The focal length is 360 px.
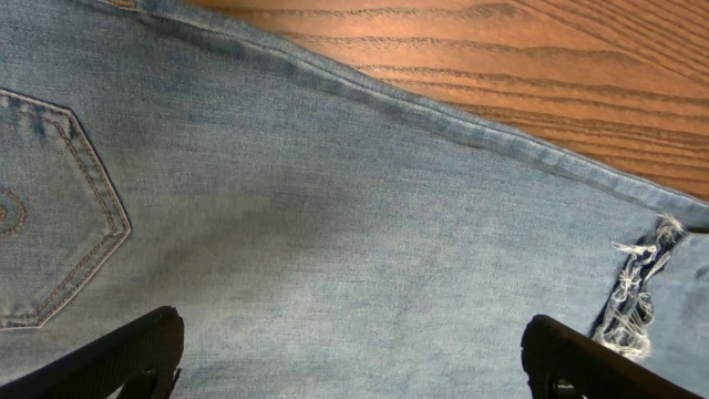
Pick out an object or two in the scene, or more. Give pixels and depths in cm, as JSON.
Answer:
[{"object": "stitched back pocket", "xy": [50, 211], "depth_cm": 17.6}]

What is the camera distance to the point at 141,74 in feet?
0.55

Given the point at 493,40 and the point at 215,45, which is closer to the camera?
the point at 215,45

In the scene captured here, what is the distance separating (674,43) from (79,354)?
12.40 inches

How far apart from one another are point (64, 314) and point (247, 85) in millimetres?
160

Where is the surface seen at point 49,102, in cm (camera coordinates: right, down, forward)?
(-13.9, -4.5, 16.2)

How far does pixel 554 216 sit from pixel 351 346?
16.2 cm

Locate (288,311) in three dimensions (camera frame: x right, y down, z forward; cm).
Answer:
(-4.2, 6.9, 22.3)

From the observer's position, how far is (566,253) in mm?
254

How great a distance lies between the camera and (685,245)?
0.28 m

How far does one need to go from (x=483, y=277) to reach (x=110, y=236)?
8.90 inches

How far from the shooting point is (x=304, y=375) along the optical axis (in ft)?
0.79

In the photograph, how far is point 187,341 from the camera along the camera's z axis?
215mm

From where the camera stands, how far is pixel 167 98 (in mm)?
171

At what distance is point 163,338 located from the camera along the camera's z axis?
86 mm

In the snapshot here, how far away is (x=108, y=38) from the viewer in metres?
0.16

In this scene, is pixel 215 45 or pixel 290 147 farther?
pixel 290 147

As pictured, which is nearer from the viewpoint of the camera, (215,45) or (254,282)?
(215,45)
